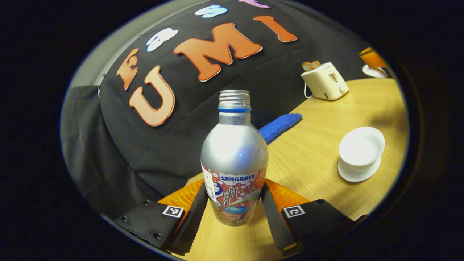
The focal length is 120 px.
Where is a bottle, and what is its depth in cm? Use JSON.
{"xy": [234, 158], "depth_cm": 8.5}
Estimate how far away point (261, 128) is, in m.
0.51
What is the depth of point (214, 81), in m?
0.44
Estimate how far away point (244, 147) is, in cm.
8.8
